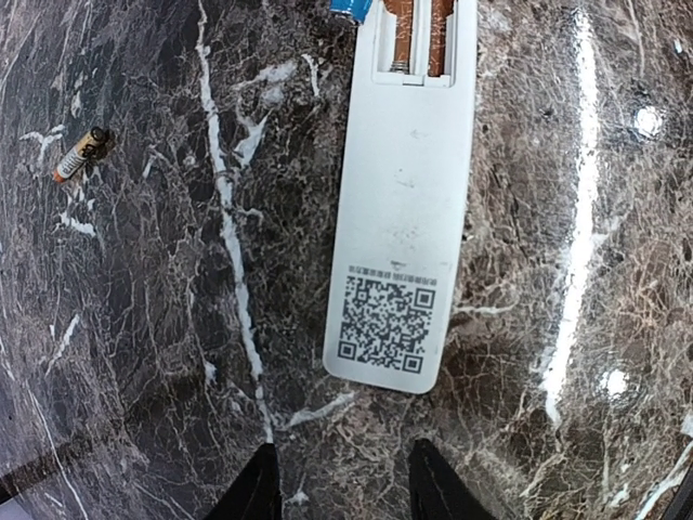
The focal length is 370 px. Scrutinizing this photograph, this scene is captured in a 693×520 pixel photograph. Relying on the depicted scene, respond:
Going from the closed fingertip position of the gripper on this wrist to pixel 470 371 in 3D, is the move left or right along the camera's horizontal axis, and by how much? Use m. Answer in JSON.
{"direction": "right", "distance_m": 0.043}

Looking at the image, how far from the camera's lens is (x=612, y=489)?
0.103 meters

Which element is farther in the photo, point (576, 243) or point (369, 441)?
point (369, 441)

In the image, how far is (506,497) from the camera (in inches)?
4.62

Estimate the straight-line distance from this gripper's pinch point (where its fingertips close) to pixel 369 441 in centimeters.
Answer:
4.4

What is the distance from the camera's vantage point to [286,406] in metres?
0.142

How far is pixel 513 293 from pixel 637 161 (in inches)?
2.49

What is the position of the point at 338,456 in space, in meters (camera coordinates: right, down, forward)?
(0.000, 0.079, 0.137)

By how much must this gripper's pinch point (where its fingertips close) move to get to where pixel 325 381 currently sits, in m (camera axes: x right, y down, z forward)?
(-0.007, -0.009, 0.042)

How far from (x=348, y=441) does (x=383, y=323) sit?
0.206 feet

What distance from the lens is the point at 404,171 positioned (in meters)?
0.097

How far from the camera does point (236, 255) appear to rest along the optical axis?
0.459 ft

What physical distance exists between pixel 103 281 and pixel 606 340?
22.5cm

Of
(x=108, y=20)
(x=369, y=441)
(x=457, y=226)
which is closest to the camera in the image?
(x=457, y=226)

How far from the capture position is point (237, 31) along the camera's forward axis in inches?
5.10

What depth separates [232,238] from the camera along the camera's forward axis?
140 millimetres

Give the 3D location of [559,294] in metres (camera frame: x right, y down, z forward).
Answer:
(0.072, 0.011, 0.106)

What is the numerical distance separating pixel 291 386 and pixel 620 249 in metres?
0.130

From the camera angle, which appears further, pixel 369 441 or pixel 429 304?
pixel 369 441

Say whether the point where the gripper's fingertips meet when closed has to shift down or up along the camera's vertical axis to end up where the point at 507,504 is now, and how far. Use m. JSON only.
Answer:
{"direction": "down", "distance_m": 0.044}

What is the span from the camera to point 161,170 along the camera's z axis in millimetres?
148

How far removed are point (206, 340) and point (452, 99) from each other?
0.428 feet

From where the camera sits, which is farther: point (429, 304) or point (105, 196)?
point (105, 196)

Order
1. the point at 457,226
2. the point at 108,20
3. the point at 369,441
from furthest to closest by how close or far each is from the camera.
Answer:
the point at 108,20 → the point at 369,441 → the point at 457,226

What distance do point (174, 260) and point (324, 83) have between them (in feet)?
0.311

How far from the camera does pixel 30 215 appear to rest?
0.190 metres

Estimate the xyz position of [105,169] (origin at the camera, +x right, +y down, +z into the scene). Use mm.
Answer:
(-118, -47, 160)
